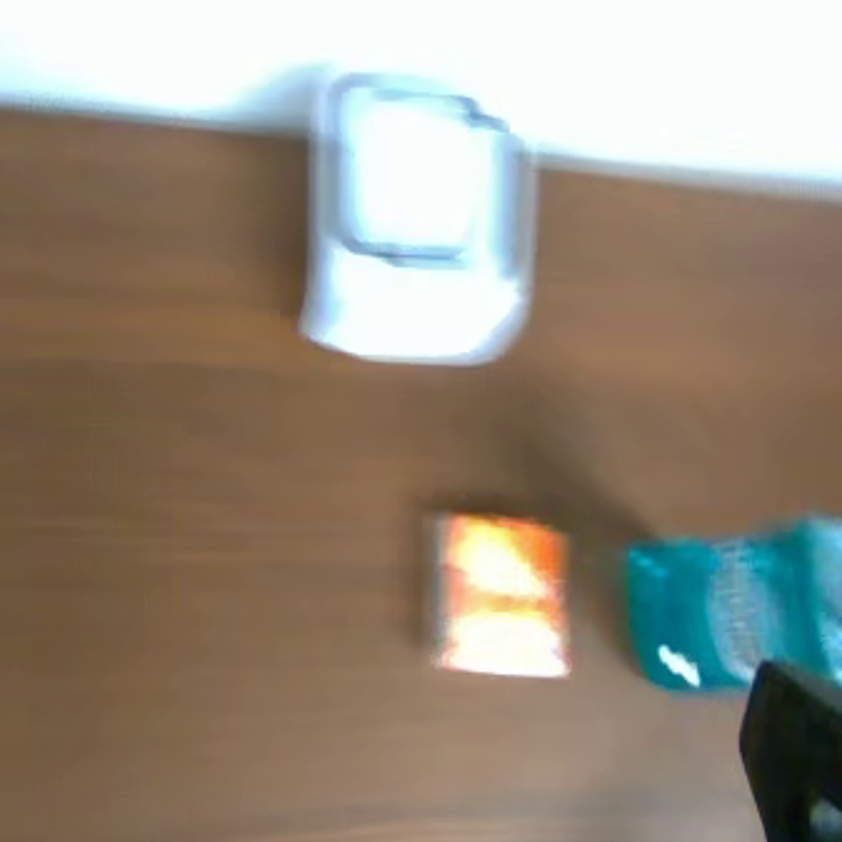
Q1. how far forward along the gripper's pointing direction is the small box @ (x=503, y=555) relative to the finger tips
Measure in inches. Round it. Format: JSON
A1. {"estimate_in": 10}

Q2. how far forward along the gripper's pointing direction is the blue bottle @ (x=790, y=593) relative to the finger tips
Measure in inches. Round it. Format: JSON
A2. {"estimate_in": 8}

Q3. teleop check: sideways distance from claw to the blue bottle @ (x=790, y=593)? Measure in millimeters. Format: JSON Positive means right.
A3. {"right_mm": 181}

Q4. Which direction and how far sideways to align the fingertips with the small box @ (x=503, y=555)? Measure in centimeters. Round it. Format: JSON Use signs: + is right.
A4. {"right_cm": 8}

